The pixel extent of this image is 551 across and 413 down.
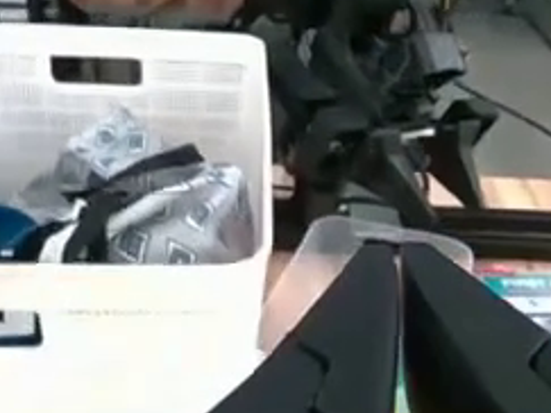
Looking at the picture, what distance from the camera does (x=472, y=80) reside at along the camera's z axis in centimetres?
358.1

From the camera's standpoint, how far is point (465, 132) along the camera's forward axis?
2.002 feet

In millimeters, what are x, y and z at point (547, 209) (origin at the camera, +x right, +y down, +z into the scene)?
(317, 4, 839)

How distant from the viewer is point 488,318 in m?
0.078

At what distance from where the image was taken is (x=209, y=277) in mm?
347

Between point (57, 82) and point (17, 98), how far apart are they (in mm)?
38

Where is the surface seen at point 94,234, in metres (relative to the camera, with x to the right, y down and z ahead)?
(-0.096, 0.014, 0.406)

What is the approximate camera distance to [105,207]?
414 mm

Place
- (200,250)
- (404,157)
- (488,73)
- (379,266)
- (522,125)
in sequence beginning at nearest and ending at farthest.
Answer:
(379,266) < (200,250) < (404,157) < (522,125) < (488,73)

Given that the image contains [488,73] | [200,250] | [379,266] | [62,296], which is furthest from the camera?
[488,73]

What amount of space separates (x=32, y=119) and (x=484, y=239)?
44.8 cm

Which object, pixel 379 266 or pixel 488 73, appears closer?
pixel 379 266

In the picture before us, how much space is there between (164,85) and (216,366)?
34.5 cm

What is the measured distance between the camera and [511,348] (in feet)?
0.235

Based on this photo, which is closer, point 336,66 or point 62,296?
point 62,296

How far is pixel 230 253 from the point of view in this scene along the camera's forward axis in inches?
16.51

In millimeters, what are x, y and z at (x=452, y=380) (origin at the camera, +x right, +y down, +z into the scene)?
(18, 18, 75)

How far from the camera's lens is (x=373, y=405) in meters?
0.063

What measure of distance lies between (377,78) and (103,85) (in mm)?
242

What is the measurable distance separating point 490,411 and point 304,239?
2.100 feet

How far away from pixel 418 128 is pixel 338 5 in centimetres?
12.0

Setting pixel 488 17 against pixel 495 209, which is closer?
pixel 495 209

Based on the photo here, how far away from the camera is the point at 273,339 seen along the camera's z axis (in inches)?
25.16
